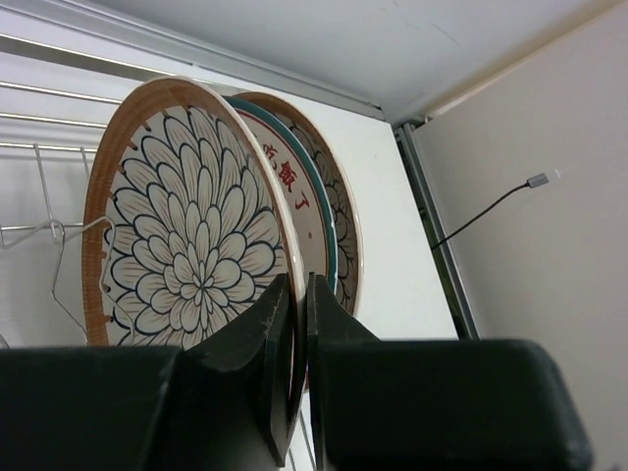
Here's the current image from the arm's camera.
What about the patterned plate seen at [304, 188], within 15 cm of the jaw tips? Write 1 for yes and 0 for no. 1
